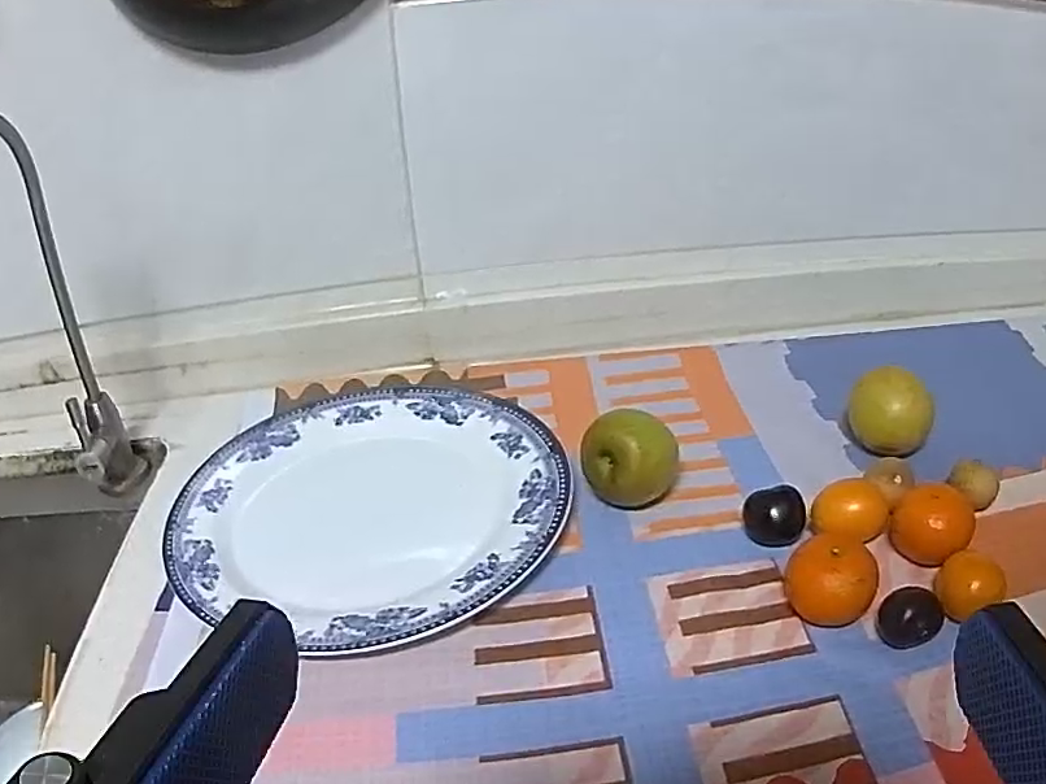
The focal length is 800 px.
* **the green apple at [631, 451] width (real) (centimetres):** 4.8
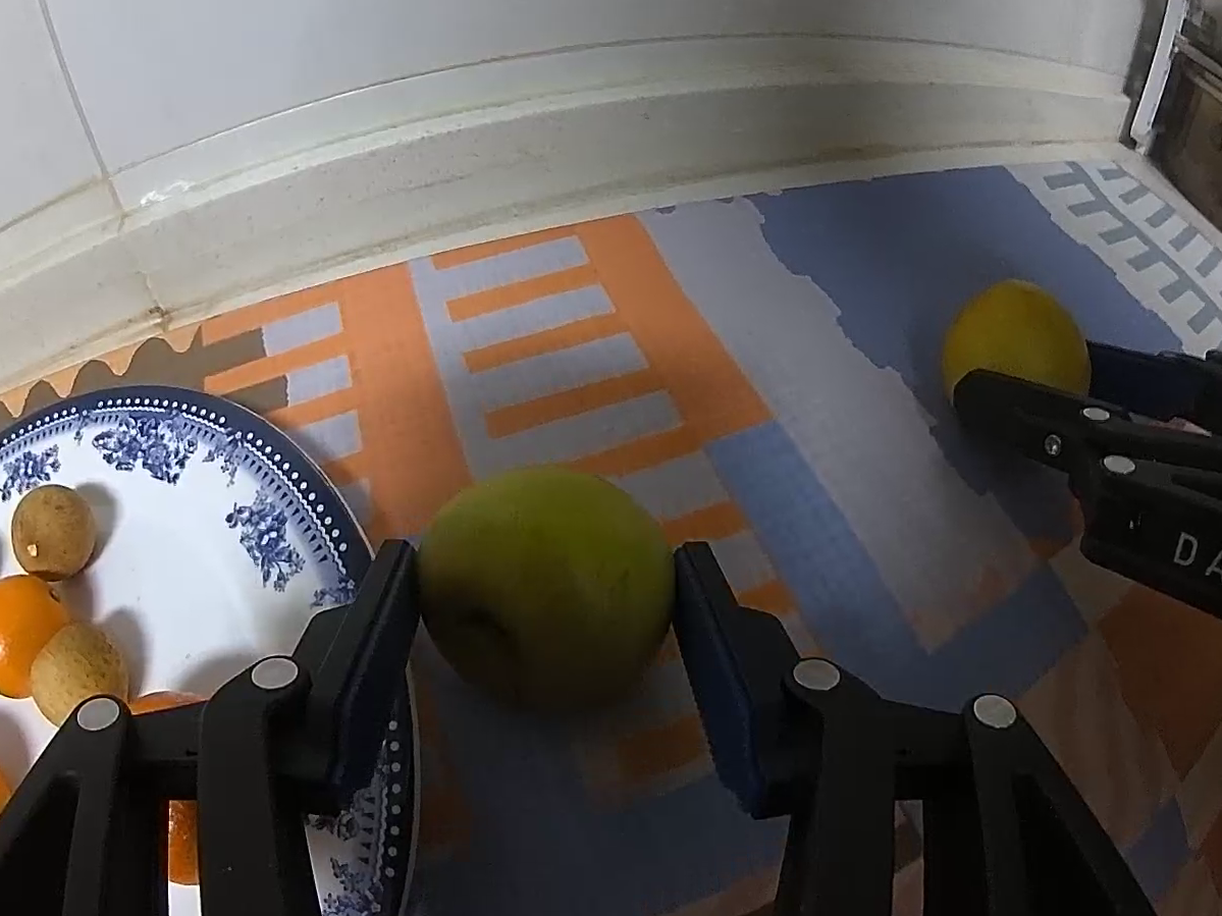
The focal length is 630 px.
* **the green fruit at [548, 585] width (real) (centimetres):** 4.4
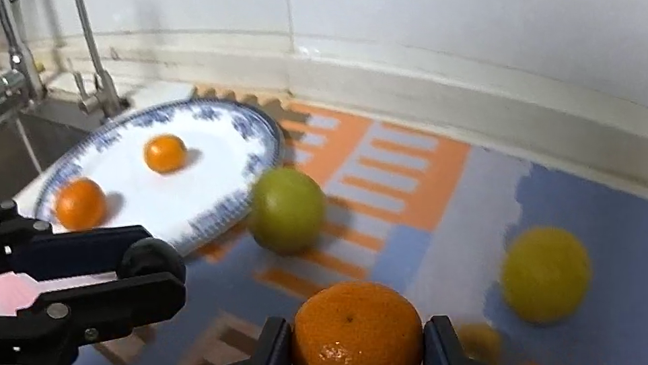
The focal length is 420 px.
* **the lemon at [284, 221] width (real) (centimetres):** 4.2
